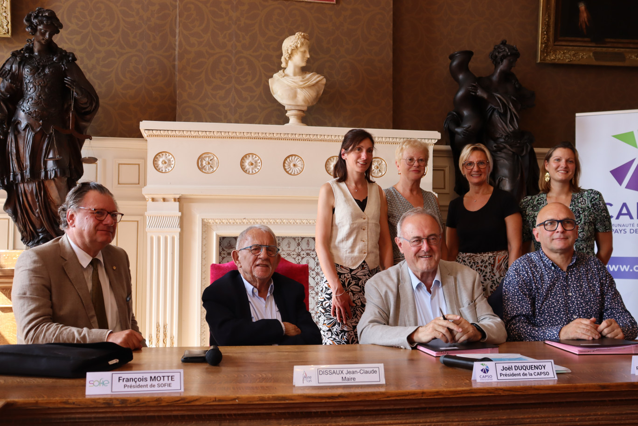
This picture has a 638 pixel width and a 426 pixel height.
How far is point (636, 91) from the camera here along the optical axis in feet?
16.7

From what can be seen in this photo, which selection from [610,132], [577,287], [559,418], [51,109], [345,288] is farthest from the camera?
[610,132]

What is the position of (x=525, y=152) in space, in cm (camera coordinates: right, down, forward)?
(164, -48, 432)

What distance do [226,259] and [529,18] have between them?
3.49 meters

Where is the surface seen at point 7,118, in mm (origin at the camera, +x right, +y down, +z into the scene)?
(-2127, -644, 3699)

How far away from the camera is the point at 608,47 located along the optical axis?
4.94 meters

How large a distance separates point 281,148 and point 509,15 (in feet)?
8.56

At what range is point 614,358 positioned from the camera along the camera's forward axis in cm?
152

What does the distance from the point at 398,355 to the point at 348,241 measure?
3.44ft

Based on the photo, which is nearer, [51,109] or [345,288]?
[345,288]

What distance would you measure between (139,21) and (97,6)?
340mm

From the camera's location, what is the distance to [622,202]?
420cm

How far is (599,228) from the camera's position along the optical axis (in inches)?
102

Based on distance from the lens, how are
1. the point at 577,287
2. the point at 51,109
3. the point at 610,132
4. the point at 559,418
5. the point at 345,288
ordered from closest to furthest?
1. the point at 559,418
2. the point at 577,287
3. the point at 345,288
4. the point at 51,109
5. the point at 610,132

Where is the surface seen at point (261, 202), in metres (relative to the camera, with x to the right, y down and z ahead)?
(-0.41, -0.07, 3.88)

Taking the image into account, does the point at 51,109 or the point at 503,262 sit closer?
the point at 503,262

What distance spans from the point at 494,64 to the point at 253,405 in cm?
424

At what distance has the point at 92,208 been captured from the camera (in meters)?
1.84

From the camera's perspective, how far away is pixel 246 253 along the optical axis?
6.97 feet

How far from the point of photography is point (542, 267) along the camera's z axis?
80.5 inches

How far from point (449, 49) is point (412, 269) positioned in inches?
135

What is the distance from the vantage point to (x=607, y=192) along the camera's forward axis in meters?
4.25

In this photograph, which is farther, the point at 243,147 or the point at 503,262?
the point at 243,147
